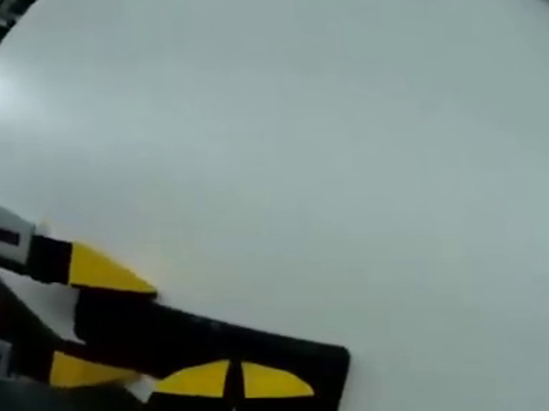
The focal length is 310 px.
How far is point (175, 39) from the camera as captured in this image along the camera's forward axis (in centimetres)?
23.5

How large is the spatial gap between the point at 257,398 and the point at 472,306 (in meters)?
0.113

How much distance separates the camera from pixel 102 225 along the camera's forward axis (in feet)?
0.604

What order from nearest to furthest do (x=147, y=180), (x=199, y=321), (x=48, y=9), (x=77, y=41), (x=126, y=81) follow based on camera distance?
(x=199, y=321) < (x=147, y=180) < (x=126, y=81) < (x=77, y=41) < (x=48, y=9)

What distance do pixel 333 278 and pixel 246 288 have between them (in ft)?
0.144

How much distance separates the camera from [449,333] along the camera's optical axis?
0.122 m

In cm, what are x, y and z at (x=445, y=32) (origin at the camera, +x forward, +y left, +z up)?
(17.8, -13.3, 12.8)

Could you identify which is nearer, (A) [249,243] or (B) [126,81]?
(A) [249,243]

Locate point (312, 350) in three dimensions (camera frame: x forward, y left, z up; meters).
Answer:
(0.120, -0.018, -0.062)

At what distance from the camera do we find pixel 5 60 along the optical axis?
1.337 ft

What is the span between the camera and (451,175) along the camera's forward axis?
0.481 ft

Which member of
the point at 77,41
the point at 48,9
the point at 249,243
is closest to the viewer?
the point at 249,243

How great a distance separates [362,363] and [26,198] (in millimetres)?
297

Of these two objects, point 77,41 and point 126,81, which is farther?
point 77,41

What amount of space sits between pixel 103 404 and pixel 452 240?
211mm

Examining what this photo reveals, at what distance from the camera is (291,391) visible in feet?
0.279

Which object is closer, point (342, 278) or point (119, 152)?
point (342, 278)

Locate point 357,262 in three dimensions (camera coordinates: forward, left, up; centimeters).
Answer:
(14.4, -4.0, -2.7)

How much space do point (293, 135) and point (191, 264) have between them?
0.305 feet

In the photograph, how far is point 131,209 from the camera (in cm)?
18.3

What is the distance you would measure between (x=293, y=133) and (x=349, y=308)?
101 mm

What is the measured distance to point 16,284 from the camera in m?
0.178

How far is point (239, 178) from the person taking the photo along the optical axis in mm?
173
